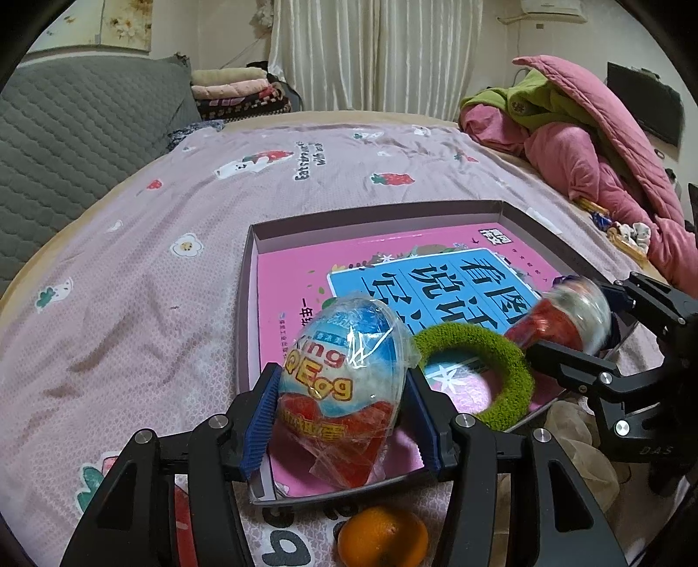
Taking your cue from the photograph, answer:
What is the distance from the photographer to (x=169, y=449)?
0.06 m

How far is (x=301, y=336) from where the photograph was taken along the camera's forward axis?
101 millimetres

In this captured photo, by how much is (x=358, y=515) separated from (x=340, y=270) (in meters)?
0.18

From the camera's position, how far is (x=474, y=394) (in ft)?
0.44

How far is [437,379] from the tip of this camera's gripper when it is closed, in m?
0.06

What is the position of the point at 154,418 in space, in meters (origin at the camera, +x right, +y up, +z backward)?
(-0.118, -0.074, -0.124)

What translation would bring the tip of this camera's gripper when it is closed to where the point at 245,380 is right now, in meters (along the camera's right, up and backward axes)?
(-0.048, -0.005, 0.008)

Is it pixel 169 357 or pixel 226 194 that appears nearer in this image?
pixel 169 357

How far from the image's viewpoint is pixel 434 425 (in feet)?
0.24

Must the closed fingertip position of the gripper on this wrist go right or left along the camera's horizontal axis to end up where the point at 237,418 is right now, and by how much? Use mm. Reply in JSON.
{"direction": "left", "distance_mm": 34}

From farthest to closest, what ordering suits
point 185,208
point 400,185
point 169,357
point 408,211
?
point 400,185, point 185,208, point 408,211, point 169,357

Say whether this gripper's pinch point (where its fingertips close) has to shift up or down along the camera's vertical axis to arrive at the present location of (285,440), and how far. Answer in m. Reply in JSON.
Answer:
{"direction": "down", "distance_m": 0.031}

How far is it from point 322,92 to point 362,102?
1.345ft

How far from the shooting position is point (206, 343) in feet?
0.56

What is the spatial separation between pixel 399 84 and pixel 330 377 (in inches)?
115.57

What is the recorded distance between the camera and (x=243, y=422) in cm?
7.4

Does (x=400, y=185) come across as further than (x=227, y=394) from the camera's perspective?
Yes

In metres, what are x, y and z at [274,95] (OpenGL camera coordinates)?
(-0.467, 1.349, -1.362)

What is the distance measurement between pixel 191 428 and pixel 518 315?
236 millimetres

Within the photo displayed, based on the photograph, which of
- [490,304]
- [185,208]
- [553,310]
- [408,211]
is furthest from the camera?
[185,208]

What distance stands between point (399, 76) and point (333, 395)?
294.3 centimetres

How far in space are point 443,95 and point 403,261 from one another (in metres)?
3.00

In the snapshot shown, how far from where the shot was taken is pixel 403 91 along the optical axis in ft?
6.76

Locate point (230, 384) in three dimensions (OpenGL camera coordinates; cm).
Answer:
(-7.0, -5.1, -14.7)

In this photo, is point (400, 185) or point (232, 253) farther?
point (400, 185)

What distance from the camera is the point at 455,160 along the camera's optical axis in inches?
19.80

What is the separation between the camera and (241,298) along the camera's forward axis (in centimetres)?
16.1
